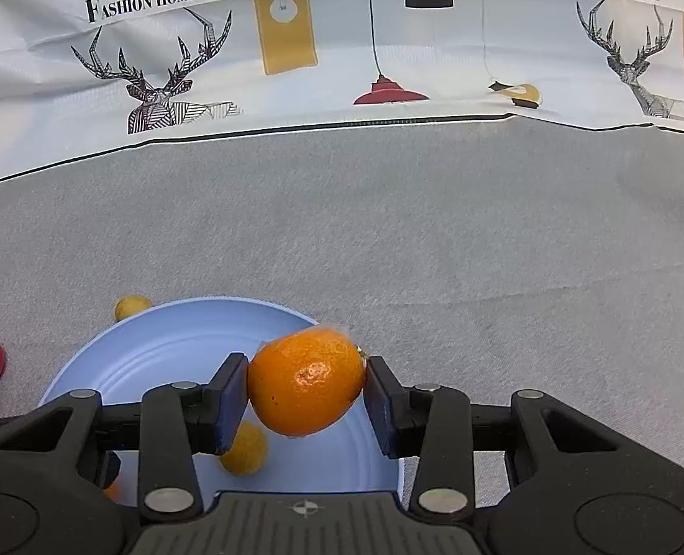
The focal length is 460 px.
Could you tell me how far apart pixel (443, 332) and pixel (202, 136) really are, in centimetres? 28.8 centimetres
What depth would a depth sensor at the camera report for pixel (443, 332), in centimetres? 28.2 centimetres
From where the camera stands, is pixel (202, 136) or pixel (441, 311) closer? Pixel (441, 311)
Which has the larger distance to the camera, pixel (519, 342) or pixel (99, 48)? Pixel (99, 48)
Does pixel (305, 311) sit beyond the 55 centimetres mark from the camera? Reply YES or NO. NO
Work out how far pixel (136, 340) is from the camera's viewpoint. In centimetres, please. 25.8 centimetres
